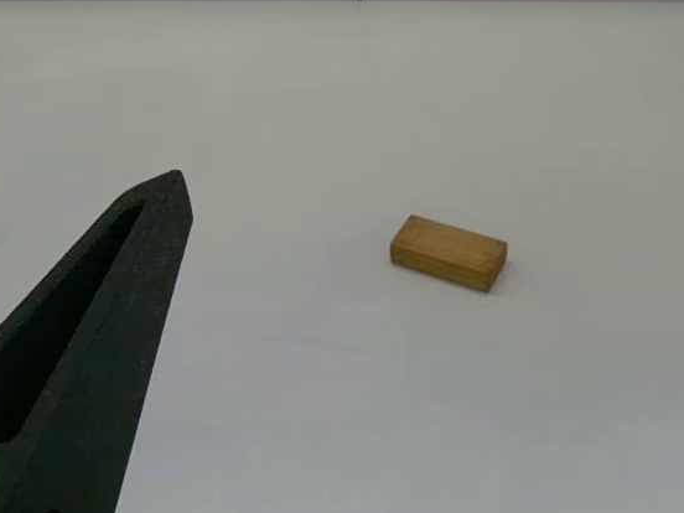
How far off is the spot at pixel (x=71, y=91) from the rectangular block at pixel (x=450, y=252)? 35.0 centimetres
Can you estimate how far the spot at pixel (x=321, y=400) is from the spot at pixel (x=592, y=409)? 12.7 centimetres
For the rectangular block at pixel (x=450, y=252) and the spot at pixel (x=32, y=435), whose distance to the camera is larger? The rectangular block at pixel (x=450, y=252)
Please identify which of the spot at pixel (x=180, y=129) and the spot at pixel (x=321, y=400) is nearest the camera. The spot at pixel (x=321, y=400)
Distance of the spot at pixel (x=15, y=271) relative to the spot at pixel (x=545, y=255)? 30.1 centimetres
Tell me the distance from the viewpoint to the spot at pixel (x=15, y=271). 47.4 centimetres
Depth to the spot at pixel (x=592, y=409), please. 36.4 centimetres
